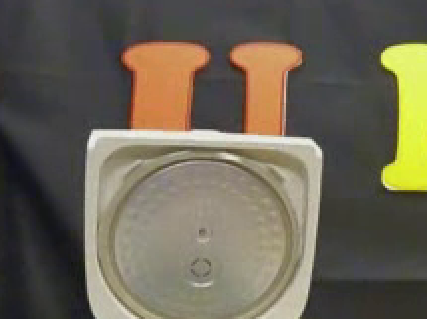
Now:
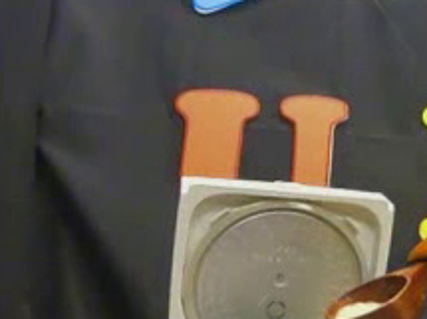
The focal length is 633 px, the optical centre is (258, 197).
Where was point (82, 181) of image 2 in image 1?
[32, 143]
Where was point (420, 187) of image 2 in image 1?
[379, 132]
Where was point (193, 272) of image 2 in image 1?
[109, 229]
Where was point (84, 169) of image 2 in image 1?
[33, 130]
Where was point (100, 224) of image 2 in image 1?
[51, 186]
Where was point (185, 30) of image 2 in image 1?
out of view
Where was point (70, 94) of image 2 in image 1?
[17, 58]
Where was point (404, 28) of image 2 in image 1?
out of view
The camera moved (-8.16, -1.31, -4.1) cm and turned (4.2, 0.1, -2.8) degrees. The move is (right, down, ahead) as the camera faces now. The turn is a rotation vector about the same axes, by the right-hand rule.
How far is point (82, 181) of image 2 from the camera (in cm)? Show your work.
Match in image 1: (32, 143)
Lens distortion: too large to triangulate
Depth ≈ 114.4 cm
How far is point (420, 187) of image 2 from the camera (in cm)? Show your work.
Match in image 1: (379, 132)
Lens distortion: too large to triangulate
Depth ≈ 112.3 cm
